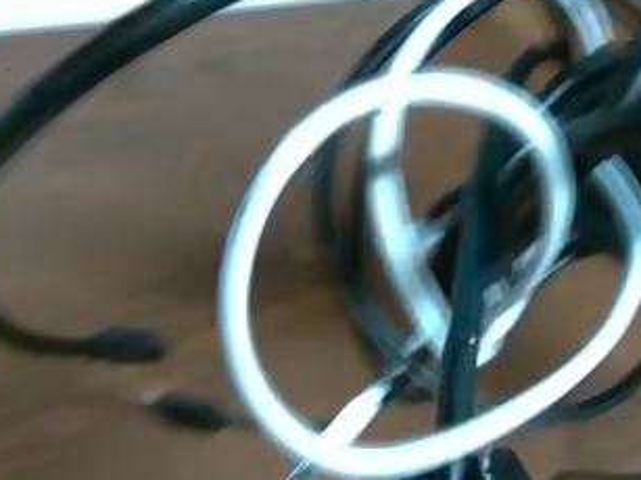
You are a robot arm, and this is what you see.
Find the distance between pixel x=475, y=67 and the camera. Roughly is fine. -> Depth: 0.82 m.
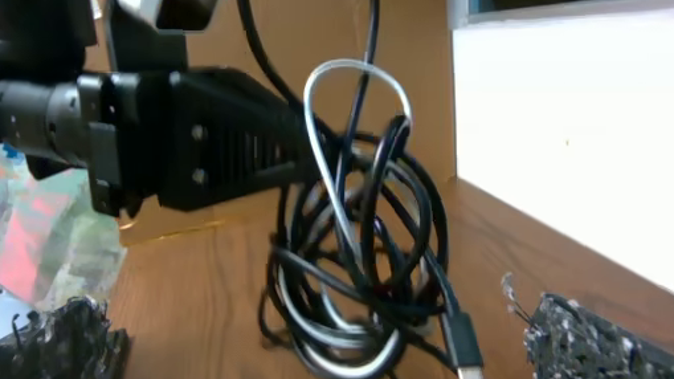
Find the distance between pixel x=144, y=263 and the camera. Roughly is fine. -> Depth: 0.86 m.
